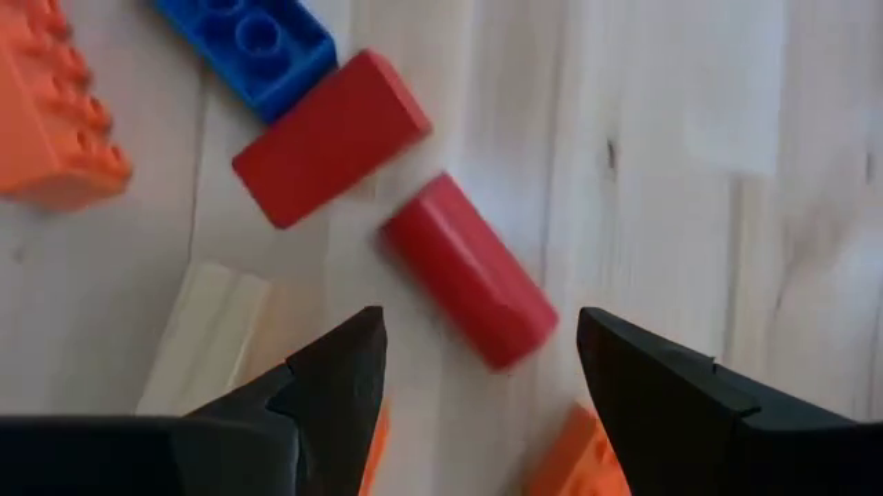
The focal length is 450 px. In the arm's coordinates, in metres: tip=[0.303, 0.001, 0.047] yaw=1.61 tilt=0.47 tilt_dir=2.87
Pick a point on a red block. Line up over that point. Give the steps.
Red block: at (469, 269)
Spot straight below the gripper: (470, 321)
Offset right in the image ≈ 0.000 m
Offset up in the image ≈ 0.015 m
Image right, in the arm's axes = (cos(yaw), sin(yaw)) = (cos(1.61), sin(1.61)) = (-0.039, 0.999)
Image up, in the arm's axes = (-sin(yaw), cos(yaw)) = (-0.999, -0.039)
Move = offset right * image right + offset up * image up = 0.000 * (-0.039, 0.999) + 0.015 * (-0.999, -0.039) = (-0.015, -0.001) m
Target = tip + move = (0.303, 0.001) + (-0.015, -0.001) = (0.288, 0.000) m
Distance to move = sqrt((-0.015)^2 + (-0.001)^2) = 0.015 m
Already lined up (within 0.02 m)? 0.015 < 0.02, so yes
